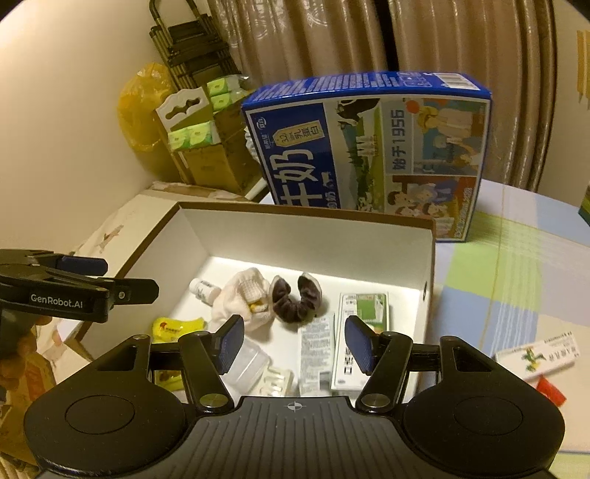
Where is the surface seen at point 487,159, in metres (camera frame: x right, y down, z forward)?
(1.000, -0.491, 1.106)

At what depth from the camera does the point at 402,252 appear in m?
0.284

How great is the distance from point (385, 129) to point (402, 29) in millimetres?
1126

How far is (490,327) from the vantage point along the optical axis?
10.28 inches

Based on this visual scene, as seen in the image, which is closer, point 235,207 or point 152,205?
point 235,207

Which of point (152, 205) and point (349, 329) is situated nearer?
point (349, 329)

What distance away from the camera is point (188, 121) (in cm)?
110.8

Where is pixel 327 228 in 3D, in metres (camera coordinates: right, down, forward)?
(0.036, -0.028, 0.302)

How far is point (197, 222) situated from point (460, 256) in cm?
38.7

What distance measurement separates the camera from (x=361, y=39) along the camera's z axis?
3.285 ft

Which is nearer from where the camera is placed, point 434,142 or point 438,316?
point 434,142

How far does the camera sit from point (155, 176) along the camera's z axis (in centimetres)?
143.0

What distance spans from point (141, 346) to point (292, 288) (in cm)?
29.9

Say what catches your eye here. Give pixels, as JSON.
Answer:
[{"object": "storage box", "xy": [429, 236]}, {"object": "green carton", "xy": [363, 313]}]

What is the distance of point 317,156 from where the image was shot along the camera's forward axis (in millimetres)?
309

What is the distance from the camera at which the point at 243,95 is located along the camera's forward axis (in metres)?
1.136

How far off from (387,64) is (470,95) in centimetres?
120.3

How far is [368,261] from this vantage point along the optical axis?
0.317 meters
